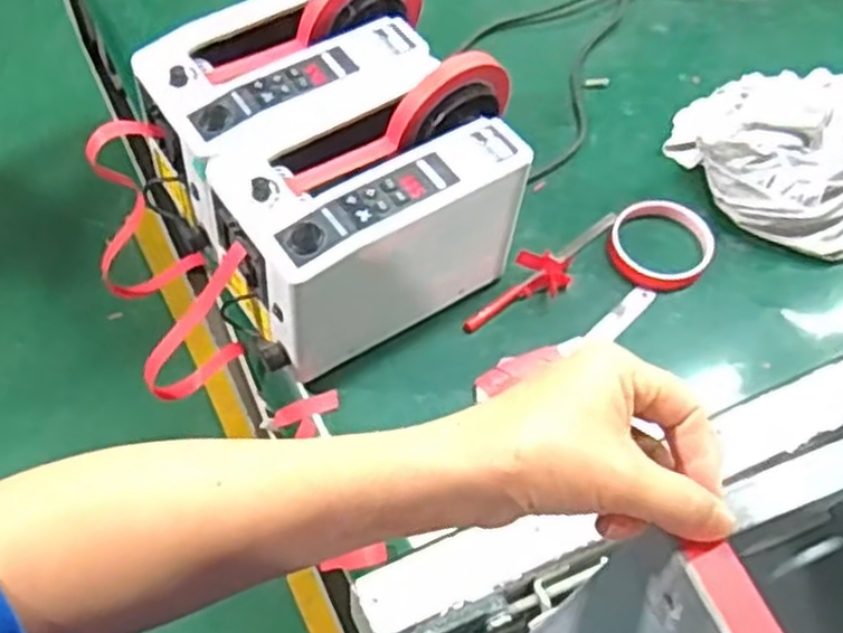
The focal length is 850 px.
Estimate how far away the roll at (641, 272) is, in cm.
73.3
